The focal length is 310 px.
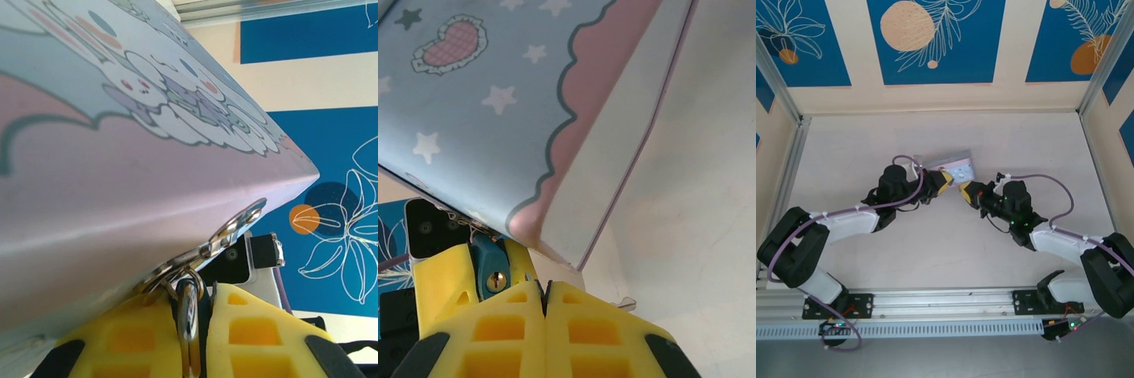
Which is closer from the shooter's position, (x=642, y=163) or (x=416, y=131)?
(x=416, y=131)

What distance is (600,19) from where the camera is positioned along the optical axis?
0.066 metres

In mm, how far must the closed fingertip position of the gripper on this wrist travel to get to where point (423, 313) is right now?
60

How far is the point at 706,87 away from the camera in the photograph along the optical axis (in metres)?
0.235

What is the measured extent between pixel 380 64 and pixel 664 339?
0.281 ft

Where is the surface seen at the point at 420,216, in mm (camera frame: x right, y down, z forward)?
(-99, 19, 199)

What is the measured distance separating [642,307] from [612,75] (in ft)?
1.321

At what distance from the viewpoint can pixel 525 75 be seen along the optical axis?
6.3 cm

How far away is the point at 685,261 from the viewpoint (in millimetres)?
302

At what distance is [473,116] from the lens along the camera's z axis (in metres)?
0.061

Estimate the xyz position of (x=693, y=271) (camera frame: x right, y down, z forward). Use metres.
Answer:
(0.115, 0.076, 0.292)

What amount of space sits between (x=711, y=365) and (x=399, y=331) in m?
0.271

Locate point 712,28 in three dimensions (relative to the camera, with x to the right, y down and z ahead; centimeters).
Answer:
(10.0, -11.0, 21.9)

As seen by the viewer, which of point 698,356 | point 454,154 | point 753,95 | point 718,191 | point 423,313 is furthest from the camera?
point 698,356

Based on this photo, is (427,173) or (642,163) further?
(642,163)

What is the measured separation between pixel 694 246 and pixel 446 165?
26.8 centimetres

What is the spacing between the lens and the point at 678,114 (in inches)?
10.71

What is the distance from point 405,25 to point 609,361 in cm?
8.6

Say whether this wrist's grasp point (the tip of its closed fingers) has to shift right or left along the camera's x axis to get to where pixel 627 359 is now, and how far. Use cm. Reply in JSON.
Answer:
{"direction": "right", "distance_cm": 1.8}

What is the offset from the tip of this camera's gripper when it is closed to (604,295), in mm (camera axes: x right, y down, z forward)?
(73, 160, 473)

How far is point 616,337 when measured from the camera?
6.7 centimetres

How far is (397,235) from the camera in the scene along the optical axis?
710mm

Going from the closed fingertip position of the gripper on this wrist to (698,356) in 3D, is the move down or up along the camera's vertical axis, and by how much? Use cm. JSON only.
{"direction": "down", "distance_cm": 12.9}

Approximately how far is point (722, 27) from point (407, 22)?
21.0 cm

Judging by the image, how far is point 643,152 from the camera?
339 mm

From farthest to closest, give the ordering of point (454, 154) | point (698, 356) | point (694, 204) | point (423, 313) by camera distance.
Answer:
point (698, 356)
point (694, 204)
point (423, 313)
point (454, 154)

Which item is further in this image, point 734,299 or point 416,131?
point 734,299
